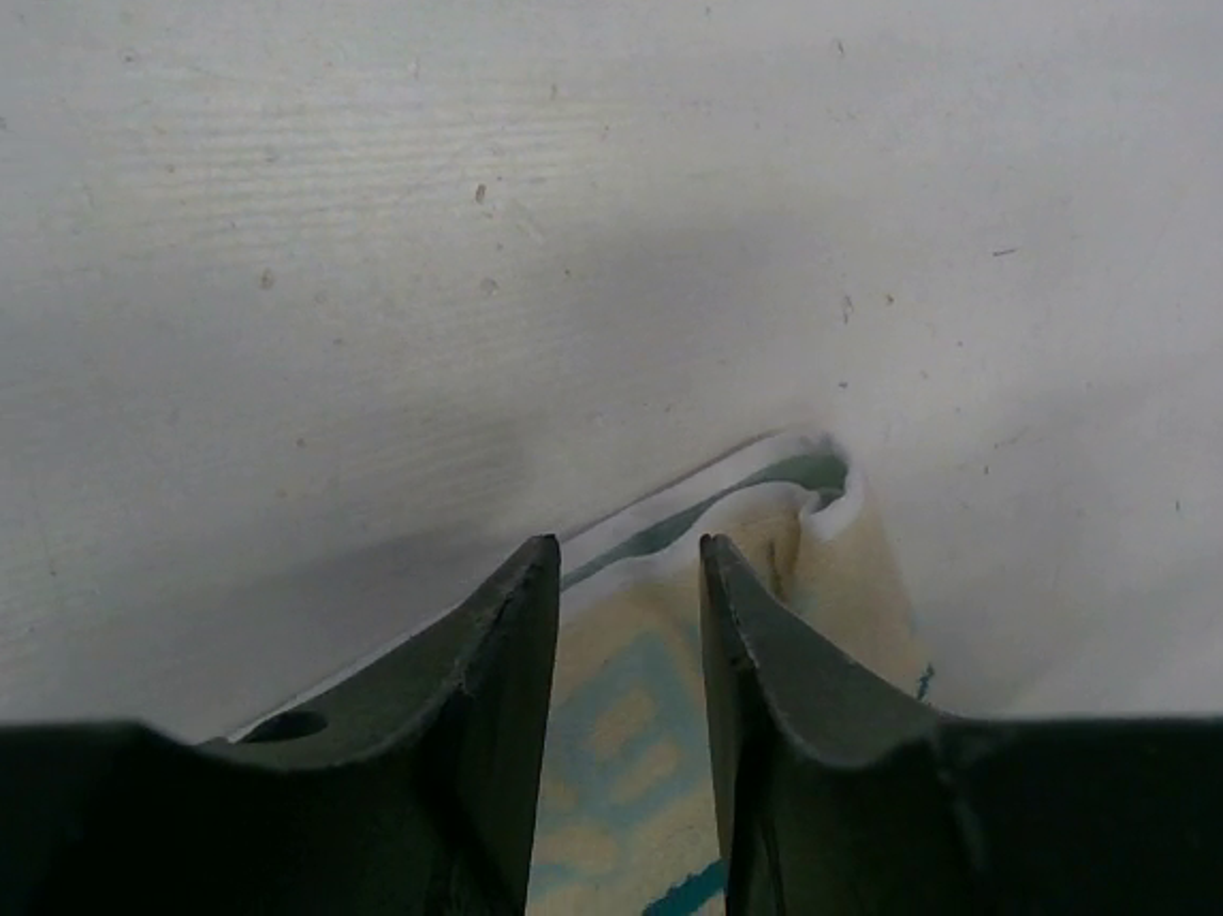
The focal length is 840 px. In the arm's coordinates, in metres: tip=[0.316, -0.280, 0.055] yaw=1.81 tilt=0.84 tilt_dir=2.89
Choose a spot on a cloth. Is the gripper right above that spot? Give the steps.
Cloth: at (628, 818)
Going straight down, the gripper lands at: (547, 498)
Offset right in the picture: about 0.016 m
Offset up in the picture: about -0.078 m
Picture right, in the arm's axes = (cos(yaw), sin(yaw)) = (cos(1.81), sin(1.81)) = (-0.237, 0.972)
Picture up, in the arm's axes = (-sin(yaw), cos(yaw)) = (-0.972, -0.237)
Move = offset right * picture right + offset up * picture up = 0.016 * (-0.237, 0.972) + (-0.078) * (-0.972, -0.237) = (0.072, 0.034) m
Target = tip + move = (0.316, -0.280) + (0.072, 0.034) = (0.388, -0.246) m
Length of the move = sqrt(0.072^2 + 0.034^2) = 0.080 m
Lined up (within 0.02 m)? 0.080 >= 0.02, so no
